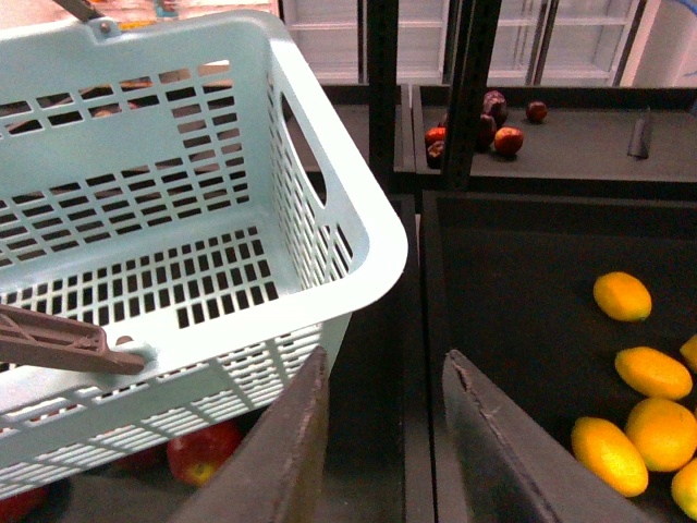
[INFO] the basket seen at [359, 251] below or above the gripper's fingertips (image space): above
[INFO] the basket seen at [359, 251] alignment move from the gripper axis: left 3 mm, down 34 mm
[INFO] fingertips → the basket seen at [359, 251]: 123 mm
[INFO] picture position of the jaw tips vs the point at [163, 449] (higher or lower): higher
